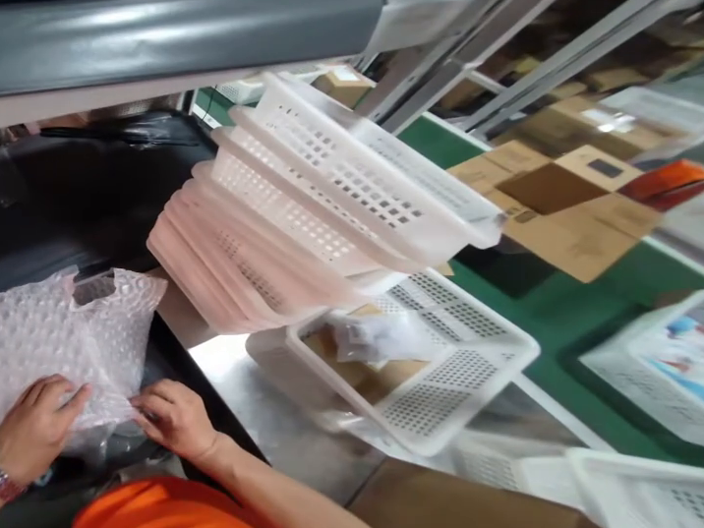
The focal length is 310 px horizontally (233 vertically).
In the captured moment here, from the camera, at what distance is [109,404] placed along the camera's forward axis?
0.33 m

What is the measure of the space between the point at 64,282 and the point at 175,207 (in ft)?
0.86

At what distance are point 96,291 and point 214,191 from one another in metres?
0.52

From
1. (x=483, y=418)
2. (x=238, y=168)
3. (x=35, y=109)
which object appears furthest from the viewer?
(x=483, y=418)

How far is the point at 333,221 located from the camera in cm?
35.9

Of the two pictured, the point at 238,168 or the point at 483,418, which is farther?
the point at 483,418

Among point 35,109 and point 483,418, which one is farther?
point 483,418

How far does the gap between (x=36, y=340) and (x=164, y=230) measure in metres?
0.32

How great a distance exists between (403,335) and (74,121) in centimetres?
117.1

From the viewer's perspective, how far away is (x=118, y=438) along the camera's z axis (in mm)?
614

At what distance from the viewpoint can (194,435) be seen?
366mm

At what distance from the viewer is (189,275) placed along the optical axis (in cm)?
49.3

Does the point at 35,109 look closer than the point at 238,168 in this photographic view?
Yes

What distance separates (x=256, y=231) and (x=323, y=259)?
3.60 inches

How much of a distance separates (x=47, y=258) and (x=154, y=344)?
376 millimetres

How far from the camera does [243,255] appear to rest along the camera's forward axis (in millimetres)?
444

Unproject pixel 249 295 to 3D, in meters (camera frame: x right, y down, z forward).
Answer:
(-0.116, 0.060, 0.444)

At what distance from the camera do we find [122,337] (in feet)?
1.55

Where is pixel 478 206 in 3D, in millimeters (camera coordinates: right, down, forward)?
(174, -122, 708)

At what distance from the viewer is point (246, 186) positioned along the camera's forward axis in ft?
1.29

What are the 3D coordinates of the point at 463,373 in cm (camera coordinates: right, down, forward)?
(19.9, 30.2, 90.9)

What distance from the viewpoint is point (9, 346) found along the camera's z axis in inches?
12.04

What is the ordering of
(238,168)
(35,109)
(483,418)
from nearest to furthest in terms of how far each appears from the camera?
(35,109)
(238,168)
(483,418)
